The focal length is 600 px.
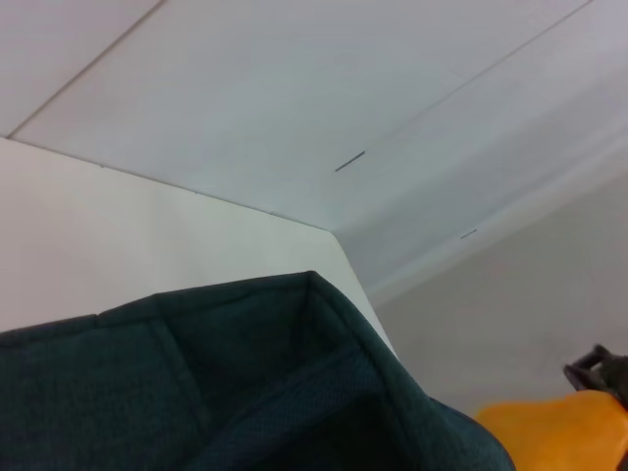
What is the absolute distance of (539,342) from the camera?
1447 millimetres

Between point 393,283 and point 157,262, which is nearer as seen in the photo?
point 157,262

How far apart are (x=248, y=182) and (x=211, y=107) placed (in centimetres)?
16.2

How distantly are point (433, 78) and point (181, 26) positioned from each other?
0.960ft

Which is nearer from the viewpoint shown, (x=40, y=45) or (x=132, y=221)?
(x=40, y=45)

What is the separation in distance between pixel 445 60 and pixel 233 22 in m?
0.25

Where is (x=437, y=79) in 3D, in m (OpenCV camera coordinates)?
(0.130, -0.159, 0.603)

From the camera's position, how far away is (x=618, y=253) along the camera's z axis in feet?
4.56

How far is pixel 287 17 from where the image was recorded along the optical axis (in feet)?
1.40

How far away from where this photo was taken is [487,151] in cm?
87.1

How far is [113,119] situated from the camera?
452mm

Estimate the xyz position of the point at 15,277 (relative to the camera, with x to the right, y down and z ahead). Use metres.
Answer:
(-0.178, 0.024, 0.367)

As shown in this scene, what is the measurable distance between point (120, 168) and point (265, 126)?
134 millimetres

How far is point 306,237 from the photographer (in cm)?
83.2

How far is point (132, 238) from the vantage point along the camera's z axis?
48.9 cm

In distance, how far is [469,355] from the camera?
1504mm

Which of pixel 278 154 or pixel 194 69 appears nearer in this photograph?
pixel 194 69

